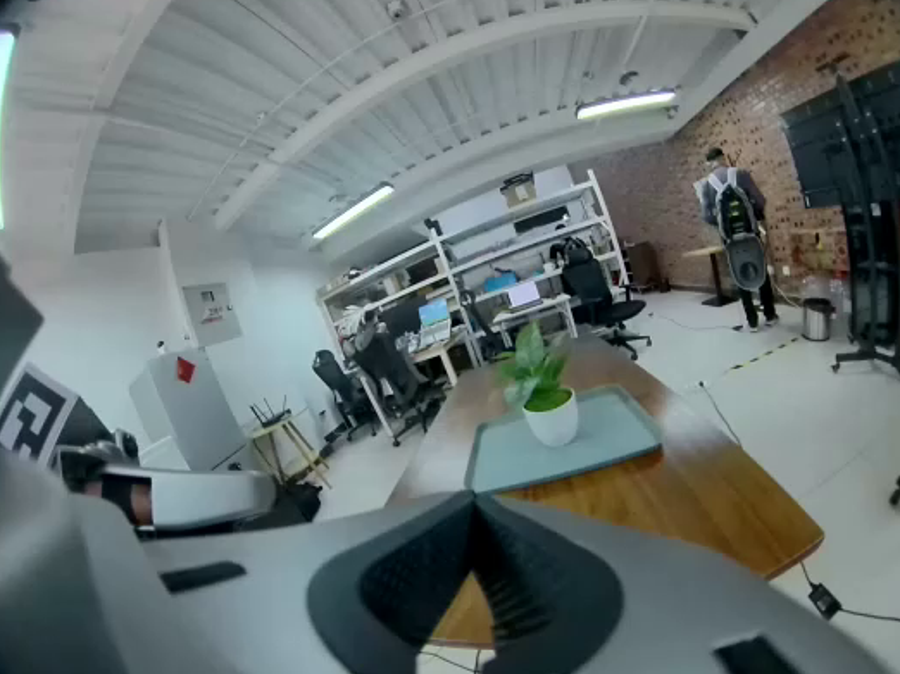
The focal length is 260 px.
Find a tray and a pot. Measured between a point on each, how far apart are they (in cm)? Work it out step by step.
Tray: at (618, 431), depth ≈ 42.5 cm
Pot: at (556, 426), depth ≈ 42.6 cm
Offset across the image ≈ 12.1 cm
Depth offset = 42.6 − 42.5 = 0.1 cm
Distance = √(offset across the image² + depth offset²) = √(12.1² + 0.1²) = 12.1 cm
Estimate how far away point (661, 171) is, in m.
3.186
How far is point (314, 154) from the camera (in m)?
1.876
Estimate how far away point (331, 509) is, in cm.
169.4
